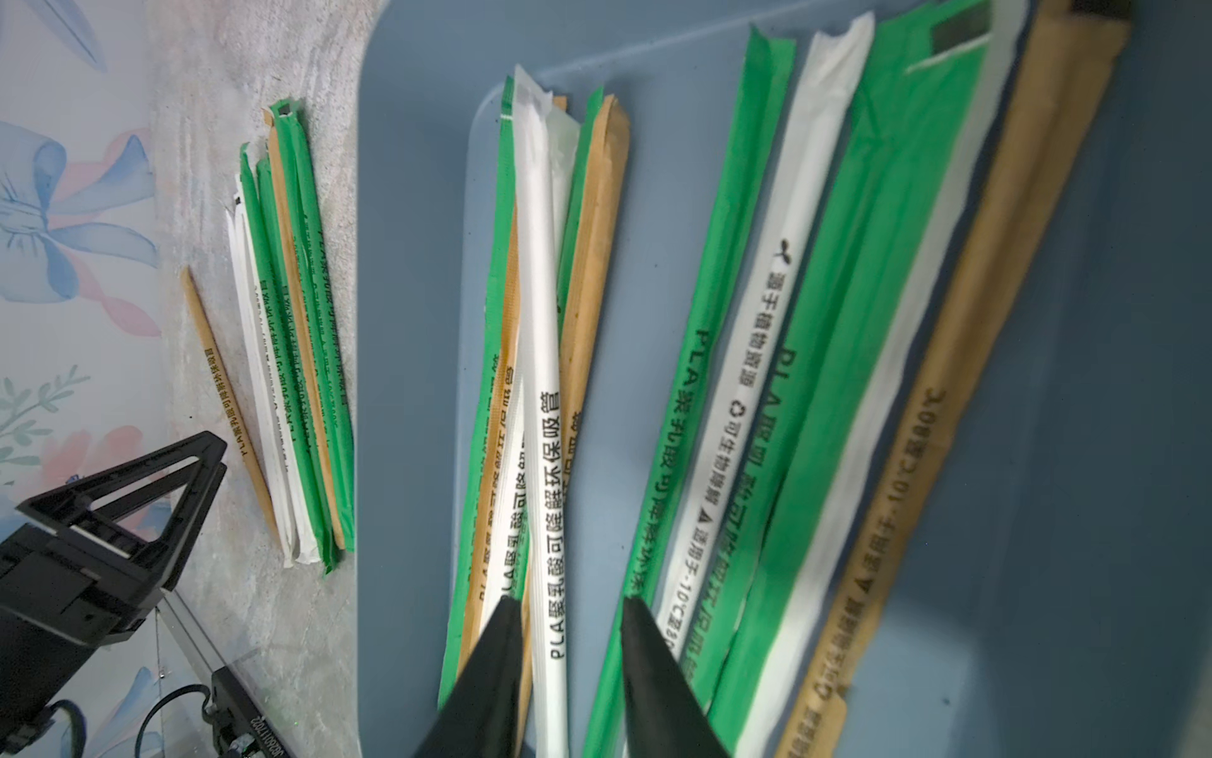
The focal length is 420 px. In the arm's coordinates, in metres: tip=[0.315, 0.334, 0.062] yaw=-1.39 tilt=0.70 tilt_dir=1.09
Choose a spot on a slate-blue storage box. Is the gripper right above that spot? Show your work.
Slate-blue storage box: at (1082, 460)
Where the gripper would land: (653, 555)
Offset right in the image ~ 0.086 m
Offset up in the image ~ 0.037 m
Image right, in the arm's axes = (cos(yaw), sin(yaw)) = (cos(-1.39), sin(-1.39)) = (0.180, -0.984)
Image up, in the arm's axes = (-sin(yaw), cos(yaw)) = (0.984, 0.180)
Move = offset right * image right + offset up * image up = 0.086 * (0.180, -0.984) + 0.037 * (0.984, 0.180) = (0.052, -0.078) m
New position = tip + move = (0.315, 0.334) + (0.052, -0.078) = (0.367, 0.256) m
Length of the move = sqrt(0.052**2 + (-0.078)**2) = 0.094 m
Lined up (within 0.02 m)? 0.094 >= 0.02, so no
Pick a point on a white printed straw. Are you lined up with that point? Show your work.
White printed straw: at (548, 460)
Where the gripper would land: (653, 555)
Offset right in the image ~ -0.033 m
Offset up in the image ~ 0.024 m
Image right, in the arm's axes = (cos(yaw), sin(yaw)) = (cos(-1.39), sin(-1.39)) = (0.180, -0.984)
Image up, in the arm's axes = (-sin(yaw), cos(yaw)) = (0.984, 0.180)
Move = offset right * image right + offset up * image up = -0.033 * (0.180, -0.984) + 0.024 * (0.984, 0.180) = (0.018, 0.037) m
New position = tip + move = (0.315, 0.334) + (0.018, 0.037) = (0.333, 0.371) m
Length of the move = sqrt(0.018**2 + 0.037**2) = 0.041 m
Lined up (within 0.02 m)? 0.041 >= 0.02, so no
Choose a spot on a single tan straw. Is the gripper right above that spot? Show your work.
Single tan straw: at (228, 406)
Where the gripper would land: (653, 555)
Offset right in the image ~ -0.342 m
Offset up in the image ~ 0.018 m
Image right, in the arm's axes = (cos(yaw), sin(yaw)) = (cos(-1.39), sin(-1.39)) = (0.180, -0.984)
Image up, in the arm's axes = (-sin(yaw), cos(yaw)) = (0.984, 0.180)
Move = offset right * image right + offset up * image up = -0.342 * (0.180, -0.984) + 0.018 * (0.984, 0.180) = (-0.044, 0.340) m
New position = tip + move = (0.315, 0.334) + (-0.044, 0.340) = (0.271, 0.674) m
Length of the move = sqrt((-0.044)**2 + 0.340**2) = 0.343 m
Lined up (within 0.02 m)? 0.343 >= 0.02, so no
